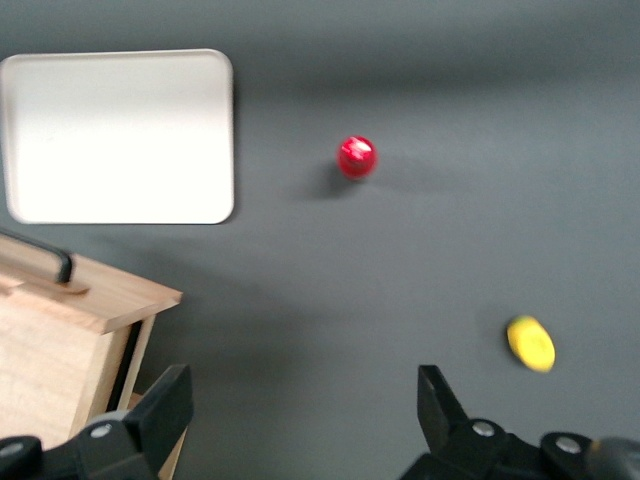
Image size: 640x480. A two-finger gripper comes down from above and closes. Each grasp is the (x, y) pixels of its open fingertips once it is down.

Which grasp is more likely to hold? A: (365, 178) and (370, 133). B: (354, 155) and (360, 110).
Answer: A

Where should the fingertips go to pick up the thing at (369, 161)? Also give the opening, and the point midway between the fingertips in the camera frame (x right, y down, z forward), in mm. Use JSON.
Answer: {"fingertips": [[355, 177], [359, 132]], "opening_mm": 53, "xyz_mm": [39, -102, 460]}

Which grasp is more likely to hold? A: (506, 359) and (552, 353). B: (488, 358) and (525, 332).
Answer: A

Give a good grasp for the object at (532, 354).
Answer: [[506, 351], [545, 326]]

